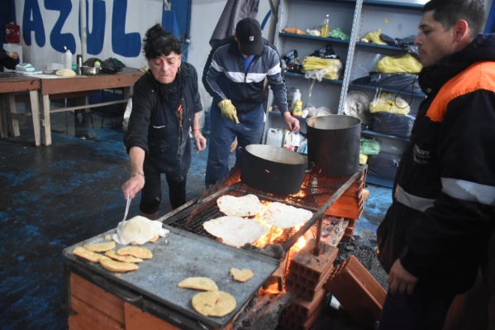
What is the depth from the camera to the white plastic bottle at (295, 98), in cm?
558.6
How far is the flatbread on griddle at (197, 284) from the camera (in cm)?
133.3
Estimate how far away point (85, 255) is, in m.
1.443
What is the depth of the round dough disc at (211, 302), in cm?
123.3
